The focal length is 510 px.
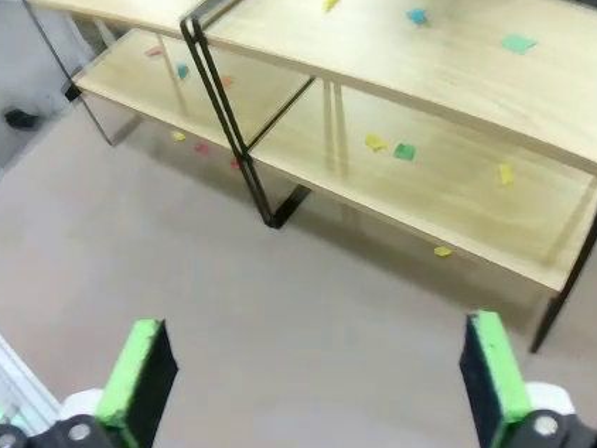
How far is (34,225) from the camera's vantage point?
2.807ft

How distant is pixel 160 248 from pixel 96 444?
0.704m

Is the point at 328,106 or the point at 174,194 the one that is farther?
the point at 174,194

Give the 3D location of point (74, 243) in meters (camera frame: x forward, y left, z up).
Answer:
(0.811, 0.380, -0.036)

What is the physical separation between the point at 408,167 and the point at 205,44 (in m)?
0.259

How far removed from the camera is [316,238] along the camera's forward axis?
0.728 meters

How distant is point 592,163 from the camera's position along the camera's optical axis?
31.1 centimetres

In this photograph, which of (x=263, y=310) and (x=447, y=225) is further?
(x=263, y=310)

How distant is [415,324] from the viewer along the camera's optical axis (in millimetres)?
624

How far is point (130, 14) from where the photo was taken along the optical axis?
1.737ft

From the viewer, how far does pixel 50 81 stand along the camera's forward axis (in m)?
2.720

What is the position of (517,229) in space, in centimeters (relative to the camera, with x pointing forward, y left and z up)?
(49.1, -22.4, -0.7)

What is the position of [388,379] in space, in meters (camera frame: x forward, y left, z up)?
(0.592, -0.108, -0.188)

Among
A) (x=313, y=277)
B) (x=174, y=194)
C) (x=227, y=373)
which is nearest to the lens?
(x=227, y=373)

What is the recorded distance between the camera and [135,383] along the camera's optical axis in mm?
112

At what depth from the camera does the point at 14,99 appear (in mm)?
2707

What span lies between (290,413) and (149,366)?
50.9cm

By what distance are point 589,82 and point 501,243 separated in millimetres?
191

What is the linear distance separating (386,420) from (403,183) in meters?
0.276

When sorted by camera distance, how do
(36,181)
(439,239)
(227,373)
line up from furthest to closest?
1. (36,181)
2. (227,373)
3. (439,239)

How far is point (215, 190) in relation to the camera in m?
0.815

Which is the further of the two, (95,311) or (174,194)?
(174,194)

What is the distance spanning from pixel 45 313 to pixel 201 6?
21.41 inches
